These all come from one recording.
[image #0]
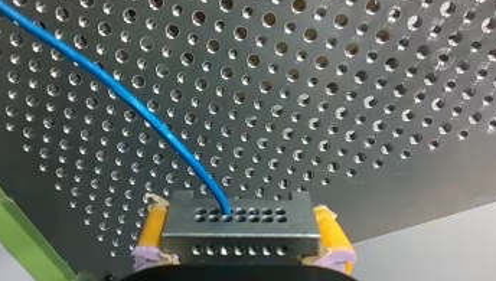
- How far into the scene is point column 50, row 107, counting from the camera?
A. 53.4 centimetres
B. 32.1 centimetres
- B
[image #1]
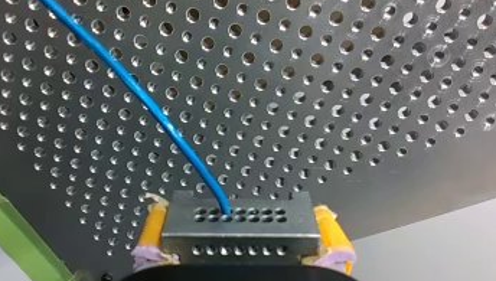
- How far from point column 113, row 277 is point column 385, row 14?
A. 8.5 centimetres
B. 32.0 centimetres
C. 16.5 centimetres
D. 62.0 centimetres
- B
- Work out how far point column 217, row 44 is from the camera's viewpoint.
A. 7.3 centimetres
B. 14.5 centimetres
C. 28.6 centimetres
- C
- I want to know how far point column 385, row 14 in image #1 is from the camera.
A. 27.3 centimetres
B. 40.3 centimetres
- A
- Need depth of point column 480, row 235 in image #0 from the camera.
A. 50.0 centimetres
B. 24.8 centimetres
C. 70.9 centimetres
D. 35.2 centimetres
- D
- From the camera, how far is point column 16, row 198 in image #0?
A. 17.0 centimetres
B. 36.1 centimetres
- B
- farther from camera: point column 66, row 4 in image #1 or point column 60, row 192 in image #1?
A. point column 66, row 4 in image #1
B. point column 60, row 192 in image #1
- B
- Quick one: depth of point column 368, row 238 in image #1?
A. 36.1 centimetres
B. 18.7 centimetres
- A
